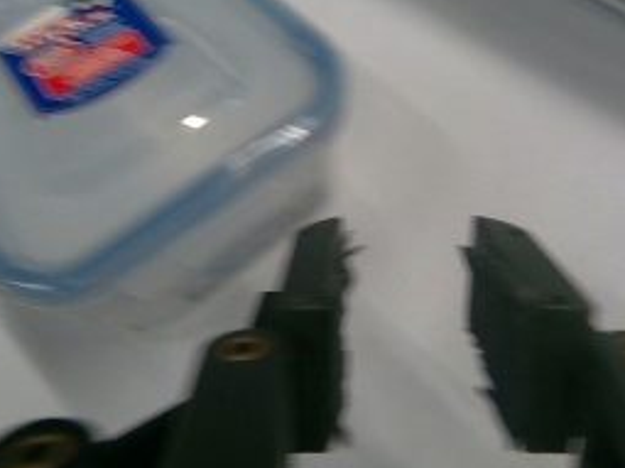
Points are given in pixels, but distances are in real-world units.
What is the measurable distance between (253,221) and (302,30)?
60 mm

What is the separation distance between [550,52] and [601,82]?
22 mm

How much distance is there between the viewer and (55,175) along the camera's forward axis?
0.120m

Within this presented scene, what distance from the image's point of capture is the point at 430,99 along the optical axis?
185 millimetres

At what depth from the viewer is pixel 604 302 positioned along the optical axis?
0.144 metres

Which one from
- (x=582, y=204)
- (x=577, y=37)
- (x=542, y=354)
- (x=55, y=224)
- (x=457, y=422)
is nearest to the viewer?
(x=542, y=354)

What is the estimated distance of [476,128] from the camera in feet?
0.579

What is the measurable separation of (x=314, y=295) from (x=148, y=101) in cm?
7.3

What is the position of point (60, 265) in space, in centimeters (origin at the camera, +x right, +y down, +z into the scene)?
(-5.0, 0.6, 11.1)

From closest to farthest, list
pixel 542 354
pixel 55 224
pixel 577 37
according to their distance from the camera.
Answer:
pixel 542 354 → pixel 55 224 → pixel 577 37

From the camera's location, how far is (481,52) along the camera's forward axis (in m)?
0.192

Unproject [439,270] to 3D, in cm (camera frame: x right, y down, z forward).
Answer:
(3.8, 1.1, 15.5)

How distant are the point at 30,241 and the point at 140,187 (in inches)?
0.95

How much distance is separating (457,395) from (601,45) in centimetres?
14.0

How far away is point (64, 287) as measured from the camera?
110 millimetres

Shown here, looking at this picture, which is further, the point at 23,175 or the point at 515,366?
the point at 23,175

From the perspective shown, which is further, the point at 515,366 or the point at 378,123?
the point at 378,123

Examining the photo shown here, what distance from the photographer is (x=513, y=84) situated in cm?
18.3

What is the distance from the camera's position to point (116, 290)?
4.52 inches

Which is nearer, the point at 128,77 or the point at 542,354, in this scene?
the point at 542,354

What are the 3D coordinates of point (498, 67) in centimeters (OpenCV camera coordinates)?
(6.8, -6.1, 18.8)

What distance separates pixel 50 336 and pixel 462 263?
0.122 metres

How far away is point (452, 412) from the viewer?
137 millimetres
